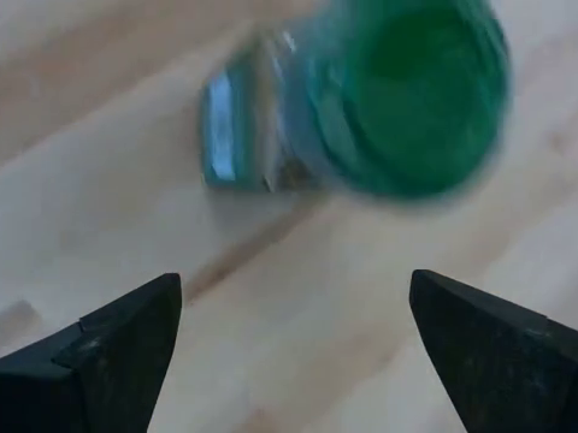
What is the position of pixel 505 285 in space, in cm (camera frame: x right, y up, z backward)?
(12.6, -4.1, -23.9)

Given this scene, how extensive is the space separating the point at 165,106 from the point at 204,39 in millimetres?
32

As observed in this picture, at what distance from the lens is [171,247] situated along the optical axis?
0.527ft

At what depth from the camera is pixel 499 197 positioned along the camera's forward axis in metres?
0.230

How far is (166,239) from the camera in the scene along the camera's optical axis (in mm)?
160

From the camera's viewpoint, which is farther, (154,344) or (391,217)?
(391,217)

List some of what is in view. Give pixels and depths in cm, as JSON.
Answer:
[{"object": "green-capped cylindrical spice jar", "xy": [385, 101], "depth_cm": 7.0}]

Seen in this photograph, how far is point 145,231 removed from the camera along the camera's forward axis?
0.511 ft

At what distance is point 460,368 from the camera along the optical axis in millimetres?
86

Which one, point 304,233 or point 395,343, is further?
point 395,343

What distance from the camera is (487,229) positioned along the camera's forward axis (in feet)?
0.750

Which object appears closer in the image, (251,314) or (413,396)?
(251,314)

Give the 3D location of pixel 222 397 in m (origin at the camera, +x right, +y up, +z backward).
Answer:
(-0.031, -0.083, -0.176)

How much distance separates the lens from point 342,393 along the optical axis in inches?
7.95

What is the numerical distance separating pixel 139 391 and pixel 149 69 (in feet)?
0.402

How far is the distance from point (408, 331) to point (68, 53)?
8.09 inches

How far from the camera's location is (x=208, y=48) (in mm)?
159

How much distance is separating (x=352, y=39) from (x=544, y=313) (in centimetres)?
25.5
